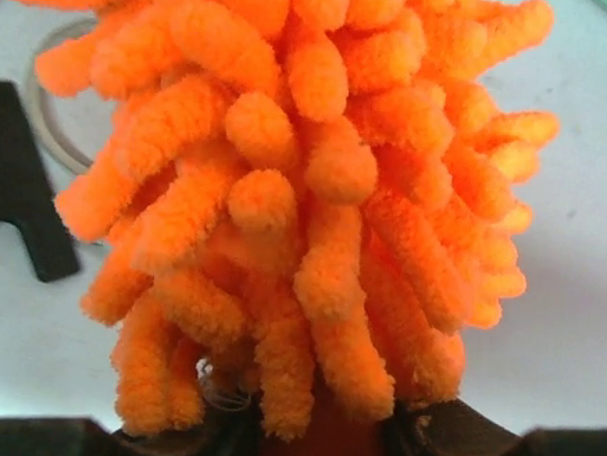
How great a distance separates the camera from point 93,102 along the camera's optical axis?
0.992 ft

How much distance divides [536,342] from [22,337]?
340mm

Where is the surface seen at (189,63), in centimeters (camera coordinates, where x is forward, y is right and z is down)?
(8.8, -1.8, -2.5)

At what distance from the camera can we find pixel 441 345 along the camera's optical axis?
0.303 feet

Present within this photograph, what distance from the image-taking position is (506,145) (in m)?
0.103

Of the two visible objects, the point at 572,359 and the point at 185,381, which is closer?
the point at 185,381

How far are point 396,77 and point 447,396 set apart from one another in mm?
54

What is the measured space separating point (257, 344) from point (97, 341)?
8.68 inches

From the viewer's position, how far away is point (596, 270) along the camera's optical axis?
1.422ft

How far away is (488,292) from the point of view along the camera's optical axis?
101mm

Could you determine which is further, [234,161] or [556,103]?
[556,103]

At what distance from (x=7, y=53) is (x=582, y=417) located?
45.1cm

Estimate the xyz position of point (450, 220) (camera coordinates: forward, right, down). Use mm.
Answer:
(96, 26, -1)

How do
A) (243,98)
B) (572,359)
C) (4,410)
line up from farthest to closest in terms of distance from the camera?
(572,359)
(4,410)
(243,98)

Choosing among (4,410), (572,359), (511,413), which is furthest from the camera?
(572,359)

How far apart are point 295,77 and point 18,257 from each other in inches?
9.49

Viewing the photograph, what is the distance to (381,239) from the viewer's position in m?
0.093

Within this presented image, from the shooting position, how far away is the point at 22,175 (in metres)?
0.277

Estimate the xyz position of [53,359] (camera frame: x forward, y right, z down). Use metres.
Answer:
(0.277, -0.126, 0.066)

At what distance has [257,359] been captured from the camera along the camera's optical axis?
0.093 metres

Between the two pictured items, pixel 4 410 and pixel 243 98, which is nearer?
pixel 243 98

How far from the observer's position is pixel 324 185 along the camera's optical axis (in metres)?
0.084

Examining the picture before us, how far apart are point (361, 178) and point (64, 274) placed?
0.238 m
